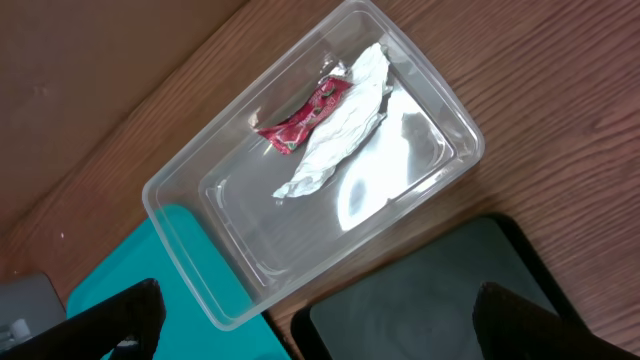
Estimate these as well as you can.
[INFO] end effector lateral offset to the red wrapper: 3.8 centimeters to the left
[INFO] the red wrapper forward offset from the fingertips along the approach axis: 30.6 centimeters
